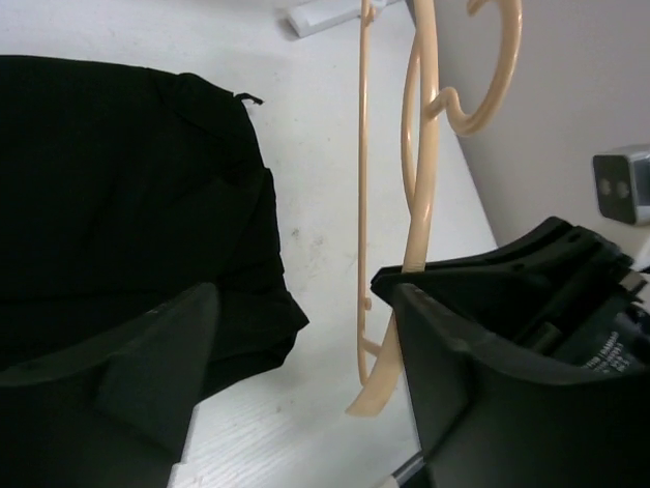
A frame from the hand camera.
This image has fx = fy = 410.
> which is nearer, the spot at column 325, row 227 or the spot at column 246, row 350
Closer: the spot at column 246, row 350
> closer to camera: the spot at column 489, row 468 or the spot at column 435, row 274?
Closer: the spot at column 489, row 468
> Need the closer of the spot at column 206, row 50 and the spot at column 541, row 319 to the camera.
Pretty sure it's the spot at column 541, row 319.
> Where along the depth axis is the spot at column 212, row 224, counting from the camera?
About 29.5 centimetres from the camera.
